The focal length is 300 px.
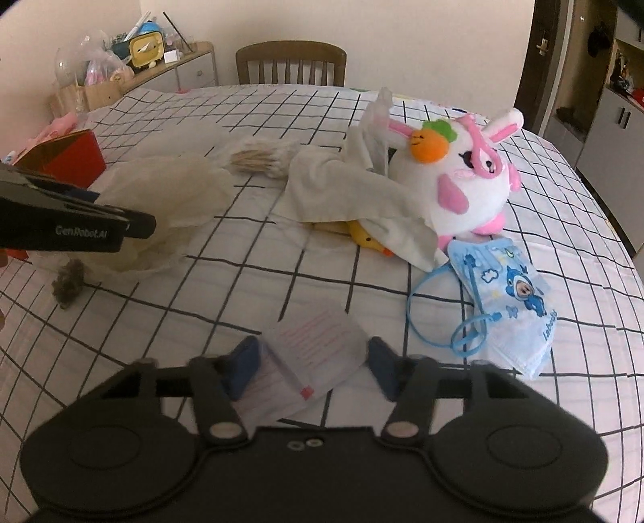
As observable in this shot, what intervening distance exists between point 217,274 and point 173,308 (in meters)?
0.040

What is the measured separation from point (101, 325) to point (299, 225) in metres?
0.169

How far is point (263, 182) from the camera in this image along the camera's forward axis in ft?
0.896

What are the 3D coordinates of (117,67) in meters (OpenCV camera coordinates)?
(-0.610, -0.639, 0.602)

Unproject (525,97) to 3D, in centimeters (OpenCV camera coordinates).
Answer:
(191.1, -161.5, 186.7)

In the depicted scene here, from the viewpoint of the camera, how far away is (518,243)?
22.3 centimetres

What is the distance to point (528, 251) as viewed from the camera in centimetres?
21.8

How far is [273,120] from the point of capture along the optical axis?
0.375 meters

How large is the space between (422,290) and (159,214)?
7.54 inches

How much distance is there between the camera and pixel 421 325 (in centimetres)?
17.6

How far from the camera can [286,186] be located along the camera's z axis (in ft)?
0.879

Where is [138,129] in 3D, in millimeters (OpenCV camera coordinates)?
(-300, -246, 401)

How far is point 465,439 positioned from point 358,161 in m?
0.192

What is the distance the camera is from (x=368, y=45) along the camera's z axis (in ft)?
2.893

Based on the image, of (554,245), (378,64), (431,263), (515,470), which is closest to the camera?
(515,470)

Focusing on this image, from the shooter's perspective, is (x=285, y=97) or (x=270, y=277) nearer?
(x=270, y=277)

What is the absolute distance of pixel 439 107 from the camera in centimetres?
43.8

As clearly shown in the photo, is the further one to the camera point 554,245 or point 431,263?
point 554,245

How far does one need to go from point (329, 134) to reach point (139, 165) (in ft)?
0.749

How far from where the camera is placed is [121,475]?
3.6 centimetres

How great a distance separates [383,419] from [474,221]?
0.141 meters

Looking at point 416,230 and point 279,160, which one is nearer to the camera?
point 416,230

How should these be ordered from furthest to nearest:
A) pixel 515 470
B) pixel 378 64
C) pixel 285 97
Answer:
pixel 378 64
pixel 285 97
pixel 515 470
